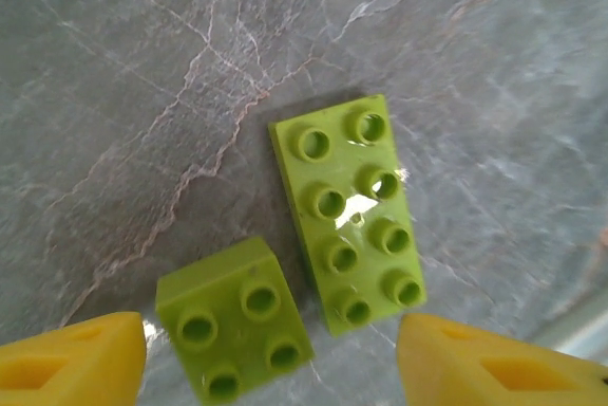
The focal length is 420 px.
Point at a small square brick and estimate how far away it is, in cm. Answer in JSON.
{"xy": [233, 324], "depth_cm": 9.9}
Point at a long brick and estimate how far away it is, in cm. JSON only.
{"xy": [349, 211], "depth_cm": 11.3}
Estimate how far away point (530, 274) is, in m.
0.142
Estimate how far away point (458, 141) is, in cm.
12.9
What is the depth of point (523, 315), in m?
0.143
